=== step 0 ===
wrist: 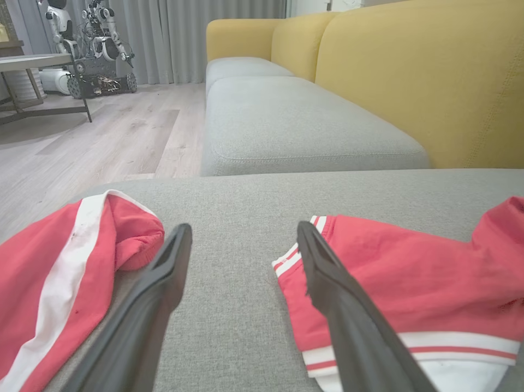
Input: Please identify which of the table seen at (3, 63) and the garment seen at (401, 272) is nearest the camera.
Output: garment
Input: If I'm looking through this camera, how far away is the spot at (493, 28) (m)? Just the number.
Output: 0.58
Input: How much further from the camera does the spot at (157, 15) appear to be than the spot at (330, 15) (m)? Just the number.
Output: 1.56
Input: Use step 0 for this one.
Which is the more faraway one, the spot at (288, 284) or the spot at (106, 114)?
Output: spot at (106, 114)
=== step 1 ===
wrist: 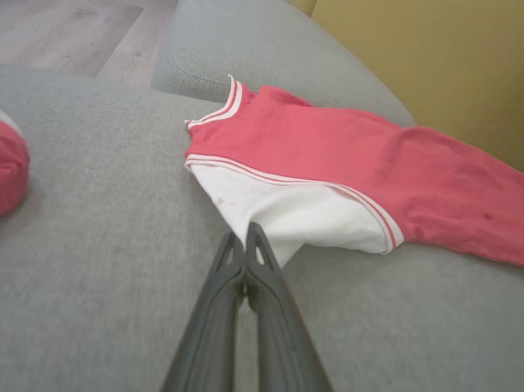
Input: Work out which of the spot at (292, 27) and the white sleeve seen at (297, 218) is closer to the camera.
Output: white sleeve seen at (297, 218)
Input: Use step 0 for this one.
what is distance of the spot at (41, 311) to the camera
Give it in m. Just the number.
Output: 0.18
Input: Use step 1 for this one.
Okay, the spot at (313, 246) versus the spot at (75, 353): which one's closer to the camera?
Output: spot at (75, 353)
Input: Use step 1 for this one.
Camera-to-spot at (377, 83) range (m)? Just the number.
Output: 0.66
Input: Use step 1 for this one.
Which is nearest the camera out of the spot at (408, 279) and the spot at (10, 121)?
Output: spot at (10, 121)
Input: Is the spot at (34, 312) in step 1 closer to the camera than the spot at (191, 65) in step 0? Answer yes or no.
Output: yes
